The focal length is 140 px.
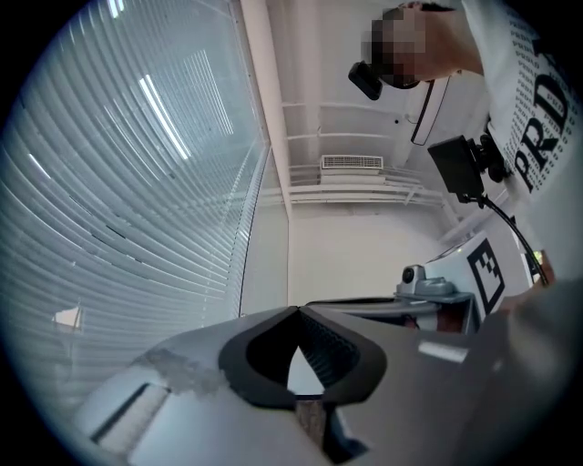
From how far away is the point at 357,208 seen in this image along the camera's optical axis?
2.189m

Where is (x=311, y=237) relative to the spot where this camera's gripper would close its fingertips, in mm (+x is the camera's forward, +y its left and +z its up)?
(1855, -251, -2)

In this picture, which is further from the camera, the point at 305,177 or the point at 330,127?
the point at 305,177

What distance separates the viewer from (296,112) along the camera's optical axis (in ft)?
4.702

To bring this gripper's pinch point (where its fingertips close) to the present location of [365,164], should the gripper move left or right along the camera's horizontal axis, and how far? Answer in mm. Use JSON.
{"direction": "right", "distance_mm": 964}

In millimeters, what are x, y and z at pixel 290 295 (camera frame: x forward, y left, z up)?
(1615, 49, -771)

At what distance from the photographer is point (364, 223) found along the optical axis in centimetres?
205.2

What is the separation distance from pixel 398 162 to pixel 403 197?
24.70 inches

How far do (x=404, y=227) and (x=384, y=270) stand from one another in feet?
3.072

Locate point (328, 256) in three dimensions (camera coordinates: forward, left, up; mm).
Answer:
(1826, -467, -314)

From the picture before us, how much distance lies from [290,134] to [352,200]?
1.327 metres

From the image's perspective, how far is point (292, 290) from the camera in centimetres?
163.8

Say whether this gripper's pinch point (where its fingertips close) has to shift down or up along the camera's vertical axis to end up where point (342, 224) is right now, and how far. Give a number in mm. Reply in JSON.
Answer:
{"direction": "up", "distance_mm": 191}

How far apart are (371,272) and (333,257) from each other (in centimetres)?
57.0

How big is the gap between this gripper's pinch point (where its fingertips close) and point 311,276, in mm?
1693

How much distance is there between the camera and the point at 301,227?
204.7 cm

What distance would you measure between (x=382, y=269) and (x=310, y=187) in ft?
5.037

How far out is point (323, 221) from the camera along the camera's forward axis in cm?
208.6

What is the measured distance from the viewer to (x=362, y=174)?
1.774 meters

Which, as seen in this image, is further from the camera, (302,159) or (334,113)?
(302,159)

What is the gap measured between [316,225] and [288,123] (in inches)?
59.35

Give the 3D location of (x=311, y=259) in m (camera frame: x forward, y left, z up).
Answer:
(1.810, -0.240, -0.357)

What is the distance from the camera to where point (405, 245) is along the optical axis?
6.081 ft

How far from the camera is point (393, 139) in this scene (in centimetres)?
159.5
